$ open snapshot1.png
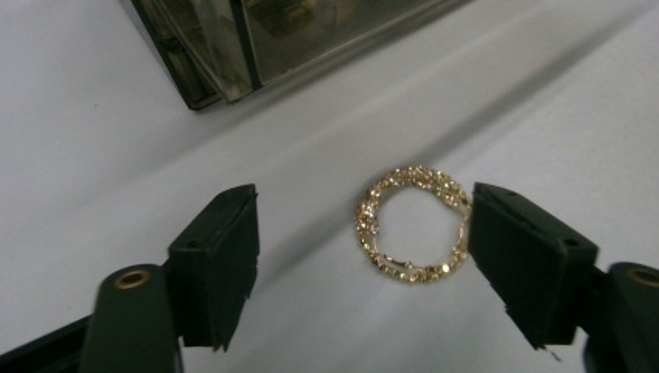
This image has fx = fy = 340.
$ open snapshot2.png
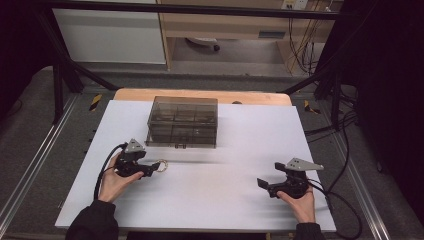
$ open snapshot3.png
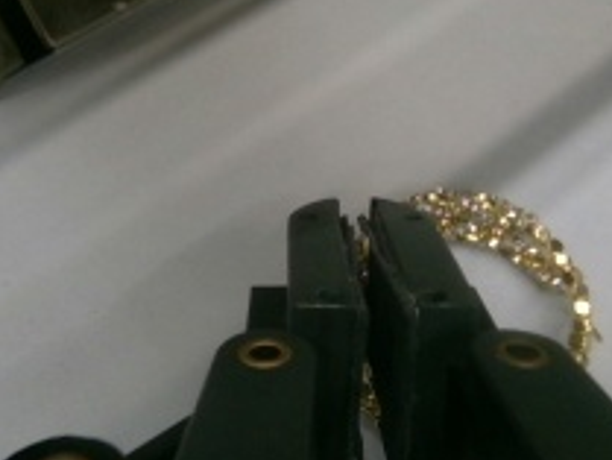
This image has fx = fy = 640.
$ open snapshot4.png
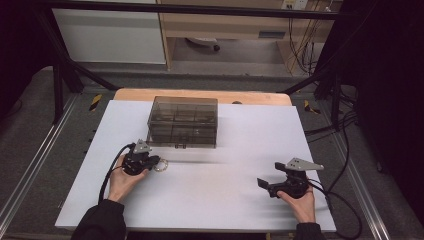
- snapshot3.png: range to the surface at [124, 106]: 0.138 meters.
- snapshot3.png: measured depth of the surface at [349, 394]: 0.078 meters.
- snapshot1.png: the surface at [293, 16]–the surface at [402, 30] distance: 0.143 meters.
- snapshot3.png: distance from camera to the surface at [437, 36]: 0.147 meters.
